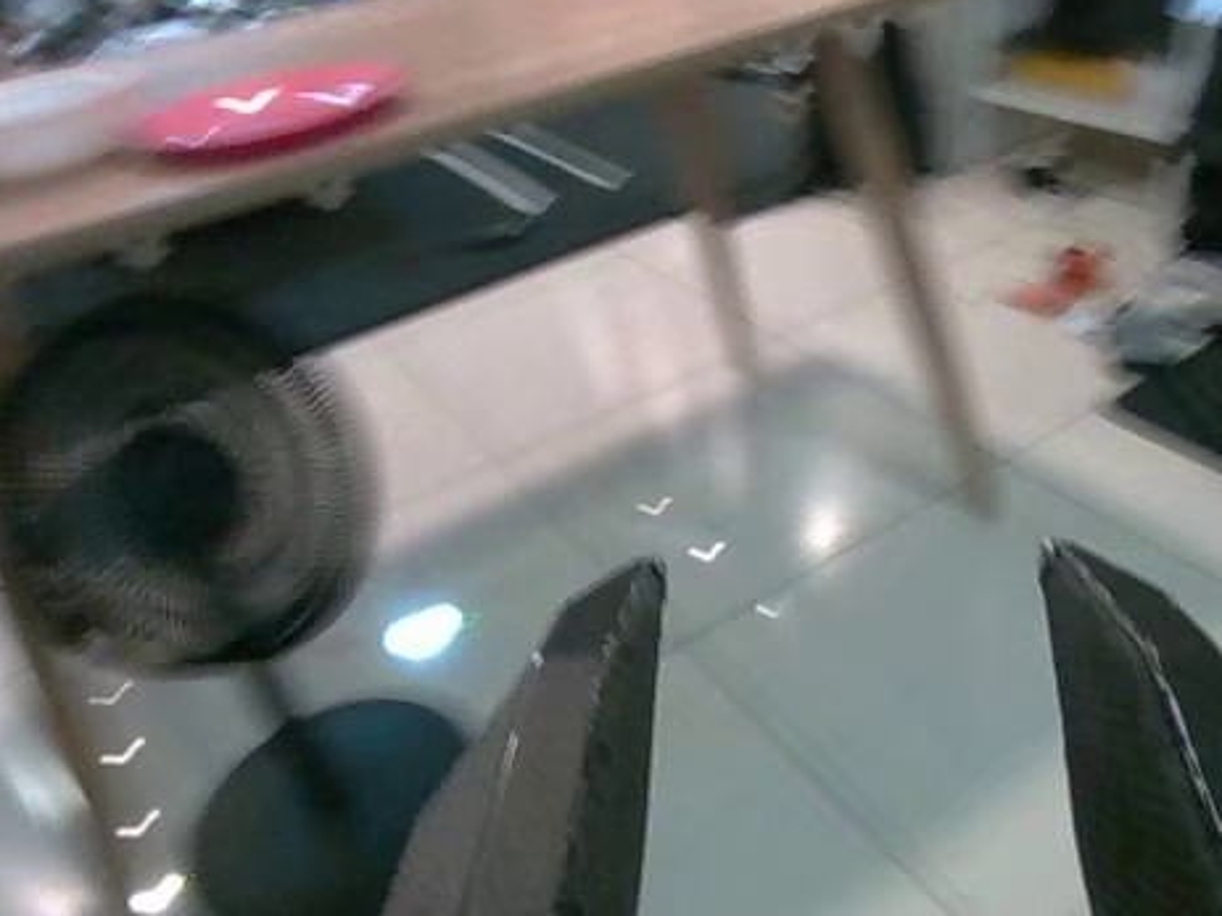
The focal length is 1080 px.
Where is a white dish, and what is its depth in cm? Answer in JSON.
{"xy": [19, 114], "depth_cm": 84.3}
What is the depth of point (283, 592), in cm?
86.1
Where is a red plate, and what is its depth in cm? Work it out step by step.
Position in the image: (267, 104)
Opposite edges: (141, 143), (398, 83)
Size in the image = √((398 − 141)² + (143 − 83)²) = 264 px
Actual size ≈ 18.9 cm
Distance = focal length × actual size / size in the image = 1080 × 18.9 / 264 = 77.3 cm
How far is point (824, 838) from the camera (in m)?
1.009
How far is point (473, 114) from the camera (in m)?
0.782
